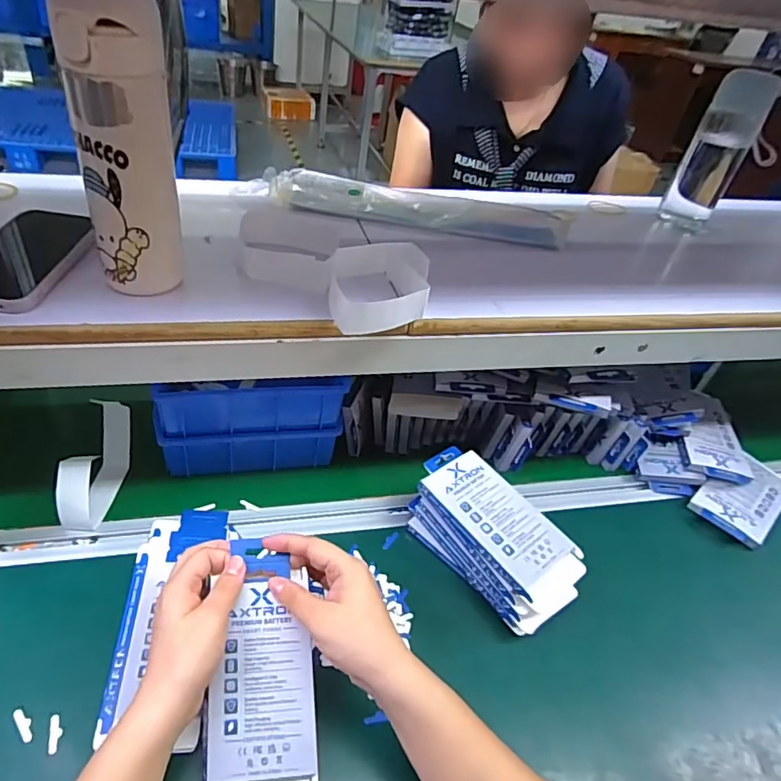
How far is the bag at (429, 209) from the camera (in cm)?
59.6
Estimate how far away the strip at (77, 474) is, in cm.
55.4
